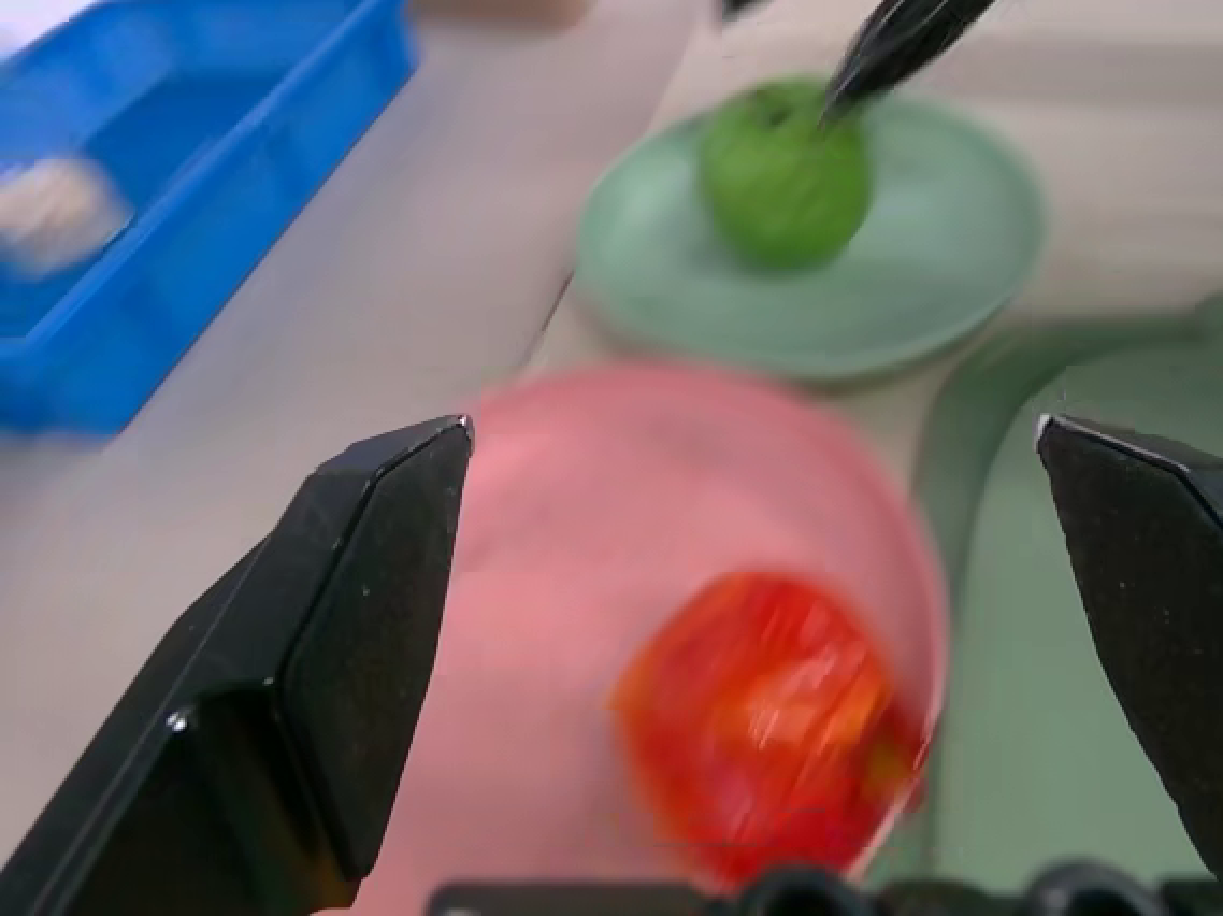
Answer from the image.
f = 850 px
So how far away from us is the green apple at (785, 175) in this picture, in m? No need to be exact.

0.32 m

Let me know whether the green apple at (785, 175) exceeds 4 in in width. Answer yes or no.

no

